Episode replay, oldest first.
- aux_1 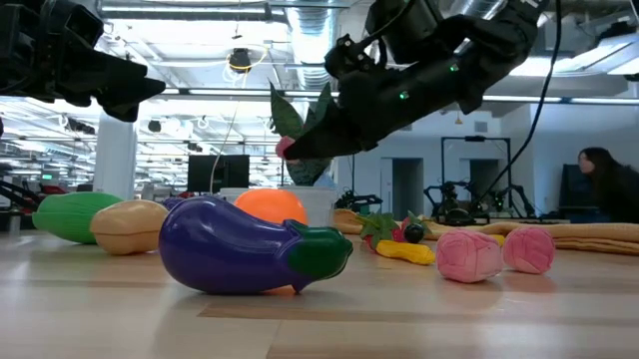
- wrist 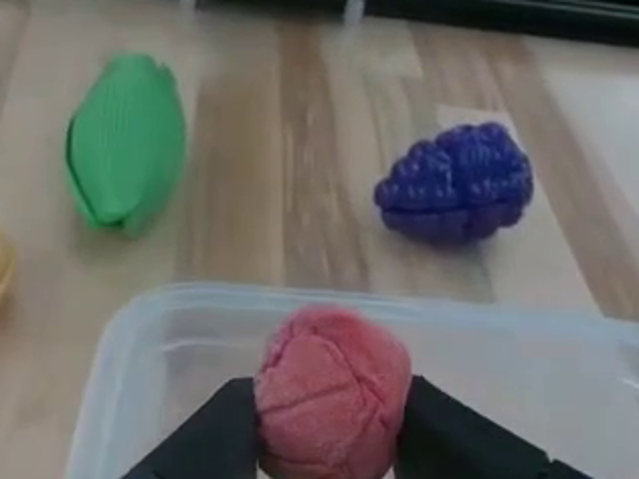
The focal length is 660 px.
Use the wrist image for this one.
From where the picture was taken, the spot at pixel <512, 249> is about 30.3 cm away.
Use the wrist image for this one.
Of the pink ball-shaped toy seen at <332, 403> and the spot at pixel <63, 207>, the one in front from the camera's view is the pink ball-shaped toy seen at <332, 403>.
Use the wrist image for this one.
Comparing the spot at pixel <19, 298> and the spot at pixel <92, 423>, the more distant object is the spot at pixel <19, 298>.
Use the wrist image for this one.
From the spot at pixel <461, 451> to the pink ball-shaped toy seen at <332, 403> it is 2.0 cm.
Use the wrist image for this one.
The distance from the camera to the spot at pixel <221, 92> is 35.7 cm.
